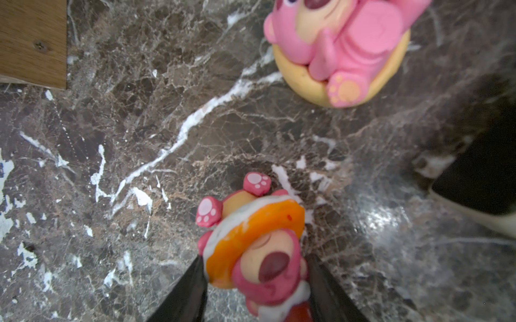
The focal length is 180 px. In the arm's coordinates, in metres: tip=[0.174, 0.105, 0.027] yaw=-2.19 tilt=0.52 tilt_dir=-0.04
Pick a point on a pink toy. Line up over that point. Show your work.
Pink toy: pixel (341, 37)
Where the gripper would land: (257, 264)
Offset right in the picture ~ 0.037 m
Offset up in the picture ~ 0.095 m
Picture right, in the arm's axes = (cos(yaw), sin(yaw)) = (cos(-2.19), sin(-2.19)) = (-0.580, -0.814)
Picture up, in the arm's axes = (-sin(yaw), cos(yaw)) = (0.814, -0.580)
Move = offset right * picture right + offset up * picture up = 0.037 * (-0.580, -0.814) + 0.095 * (0.814, -0.580) = (0.056, -0.085) m
Goal = tip + move = (0.174, 0.105) + (0.056, -0.085) = (0.230, 0.020) m
Length of the move = sqrt(0.056**2 + (-0.085)**2) = 0.102 m
Already lined up (within 0.02 m)? 0.102 >= 0.02, so no
